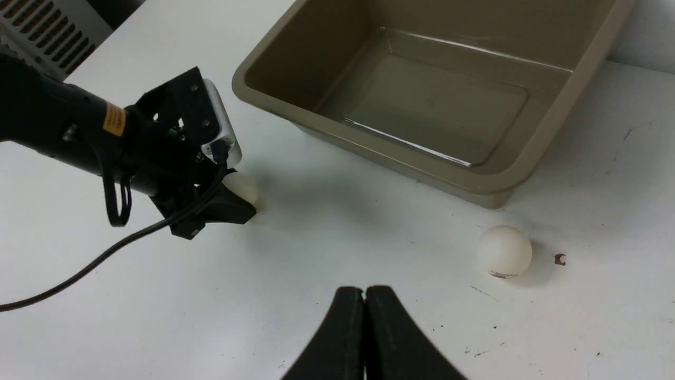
Input: If the robot kept only the left half of the image, would the white table tennis ball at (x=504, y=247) still be visible?
Output: No.
Input: If this photo were rotated 90 degrees counterclockwise, would the white table tennis ball end up nearer the top or bottom?
Output: Top.
